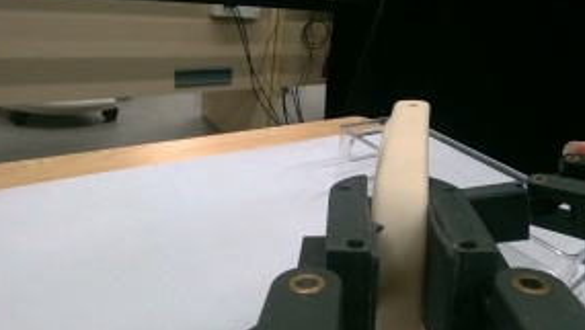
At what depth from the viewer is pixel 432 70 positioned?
1.492m

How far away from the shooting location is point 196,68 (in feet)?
5.234

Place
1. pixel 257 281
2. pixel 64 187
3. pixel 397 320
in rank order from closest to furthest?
pixel 397 320 < pixel 257 281 < pixel 64 187

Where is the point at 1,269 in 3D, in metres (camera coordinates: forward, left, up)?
(0.331, 0.201, -0.074)

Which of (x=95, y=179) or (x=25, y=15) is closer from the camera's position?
(x=95, y=179)

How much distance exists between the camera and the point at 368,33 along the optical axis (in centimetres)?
149.6

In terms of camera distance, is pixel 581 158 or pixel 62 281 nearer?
pixel 581 158

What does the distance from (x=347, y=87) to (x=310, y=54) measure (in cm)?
28.4

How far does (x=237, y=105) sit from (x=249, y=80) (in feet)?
0.984

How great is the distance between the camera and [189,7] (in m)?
1.482

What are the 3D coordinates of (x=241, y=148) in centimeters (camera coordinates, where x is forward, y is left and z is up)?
(58.5, 6.3, 2.1)

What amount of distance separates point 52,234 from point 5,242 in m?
0.030

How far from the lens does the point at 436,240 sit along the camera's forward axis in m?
0.081

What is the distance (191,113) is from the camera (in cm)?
233.3

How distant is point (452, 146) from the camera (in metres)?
0.646

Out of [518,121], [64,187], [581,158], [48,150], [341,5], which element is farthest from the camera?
[48,150]

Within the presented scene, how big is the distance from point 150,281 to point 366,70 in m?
1.335

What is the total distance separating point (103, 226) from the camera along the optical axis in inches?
15.19

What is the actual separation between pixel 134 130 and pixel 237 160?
1676 mm

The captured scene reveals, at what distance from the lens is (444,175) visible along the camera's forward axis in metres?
0.548

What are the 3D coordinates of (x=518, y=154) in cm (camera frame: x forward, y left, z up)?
(126.6, -67.8, 3.3)

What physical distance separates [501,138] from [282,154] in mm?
995

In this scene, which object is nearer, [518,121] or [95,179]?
[95,179]
